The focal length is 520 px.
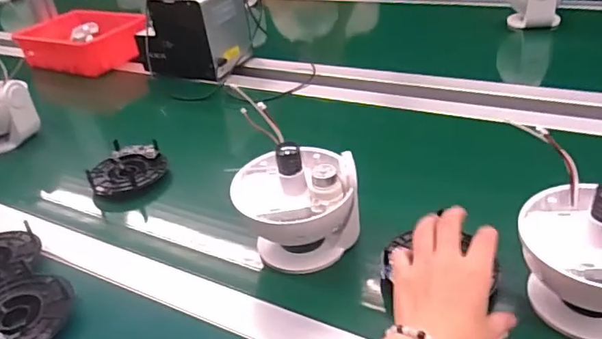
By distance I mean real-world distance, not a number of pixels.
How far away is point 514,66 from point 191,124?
2.129 ft

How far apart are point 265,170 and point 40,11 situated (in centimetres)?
94.5

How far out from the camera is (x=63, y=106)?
119.3cm

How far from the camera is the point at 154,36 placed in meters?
0.97

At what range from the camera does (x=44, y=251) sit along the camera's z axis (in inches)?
21.81

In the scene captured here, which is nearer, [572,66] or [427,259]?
[427,259]

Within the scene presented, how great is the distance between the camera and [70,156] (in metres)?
1.25

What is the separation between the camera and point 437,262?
0.38 metres

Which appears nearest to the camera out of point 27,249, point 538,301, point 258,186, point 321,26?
point 538,301

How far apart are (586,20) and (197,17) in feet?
2.62

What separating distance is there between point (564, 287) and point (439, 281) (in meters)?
0.10

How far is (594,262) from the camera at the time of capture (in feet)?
1.26

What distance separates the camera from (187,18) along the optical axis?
2.981 feet

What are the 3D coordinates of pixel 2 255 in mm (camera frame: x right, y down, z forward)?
(-320, 93, 560)

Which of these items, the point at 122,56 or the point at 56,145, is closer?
the point at 122,56

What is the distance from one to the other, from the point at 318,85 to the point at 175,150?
348 millimetres

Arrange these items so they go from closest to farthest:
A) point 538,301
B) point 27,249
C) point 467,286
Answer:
point 467,286 < point 538,301 < point 27,249

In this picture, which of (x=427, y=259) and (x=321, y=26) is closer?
(x=427, y=259)

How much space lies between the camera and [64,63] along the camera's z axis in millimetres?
1091

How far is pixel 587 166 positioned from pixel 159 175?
581mm

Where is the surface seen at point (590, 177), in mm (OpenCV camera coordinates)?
(400, 11, 721)

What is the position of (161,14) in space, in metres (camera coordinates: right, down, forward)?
(-0.250, -0.280, 0.939)

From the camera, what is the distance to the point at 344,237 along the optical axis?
51.4 centimetres
